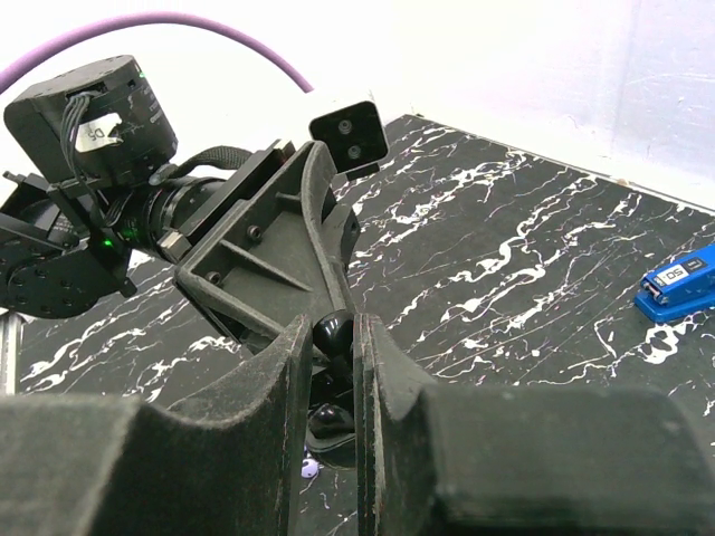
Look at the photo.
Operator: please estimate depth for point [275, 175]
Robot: 216 mm
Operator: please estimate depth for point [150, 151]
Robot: 229 mm
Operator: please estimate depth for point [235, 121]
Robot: 677 mm
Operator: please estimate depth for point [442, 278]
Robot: 476 mm
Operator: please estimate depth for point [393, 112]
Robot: 825 mm
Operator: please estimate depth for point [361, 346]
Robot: 111 mm
